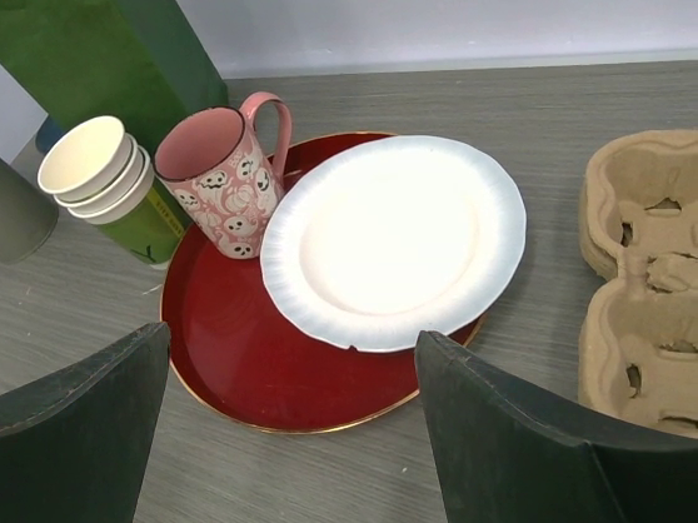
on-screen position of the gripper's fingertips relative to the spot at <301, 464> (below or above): above
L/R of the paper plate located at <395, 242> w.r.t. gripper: right
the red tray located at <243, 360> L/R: left
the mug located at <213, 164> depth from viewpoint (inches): 15.9
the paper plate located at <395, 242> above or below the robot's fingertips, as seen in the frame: above
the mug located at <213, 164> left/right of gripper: left
